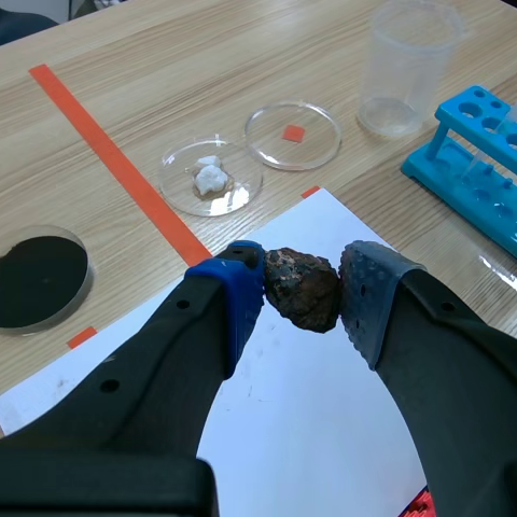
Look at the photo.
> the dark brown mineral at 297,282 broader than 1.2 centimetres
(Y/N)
Y
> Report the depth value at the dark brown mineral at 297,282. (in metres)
0.139 metres
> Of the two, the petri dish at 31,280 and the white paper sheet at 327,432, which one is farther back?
The petri dish
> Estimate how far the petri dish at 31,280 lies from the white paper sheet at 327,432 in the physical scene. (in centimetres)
24.2 centimetres
